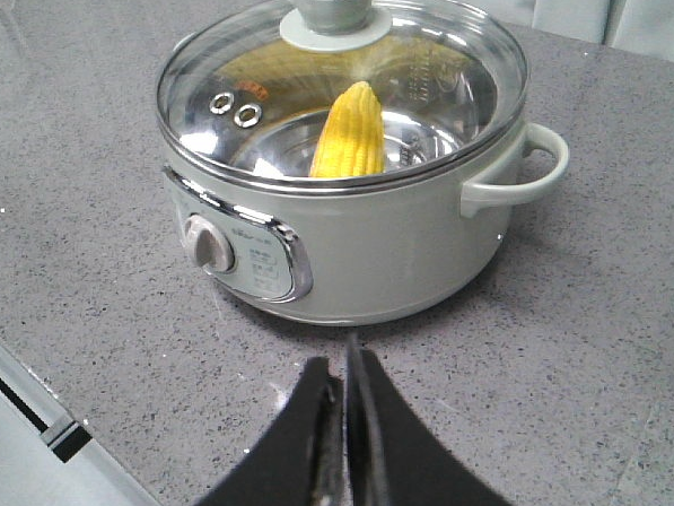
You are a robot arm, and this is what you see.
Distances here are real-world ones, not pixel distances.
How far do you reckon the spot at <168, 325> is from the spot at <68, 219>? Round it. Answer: 17 cm.
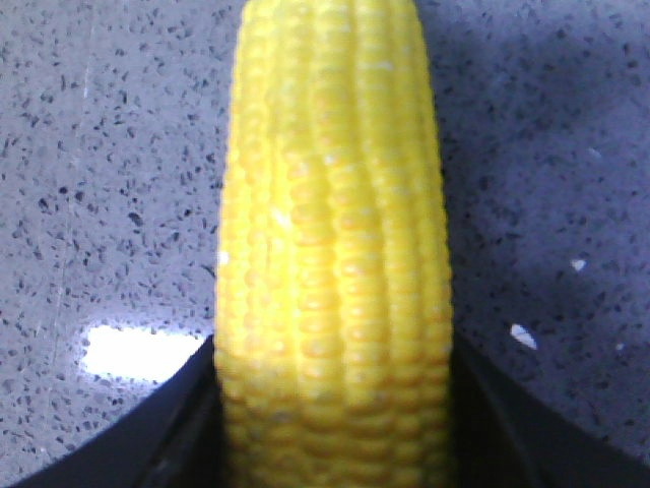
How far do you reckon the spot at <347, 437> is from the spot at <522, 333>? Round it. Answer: 7 cm.
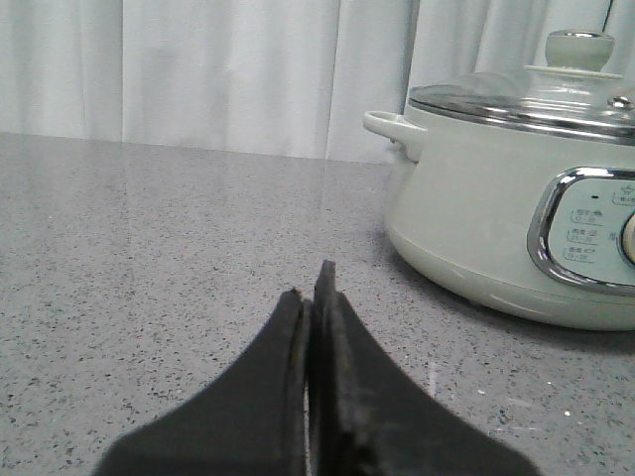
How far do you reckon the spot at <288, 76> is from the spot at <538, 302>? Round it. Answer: 54 cm.
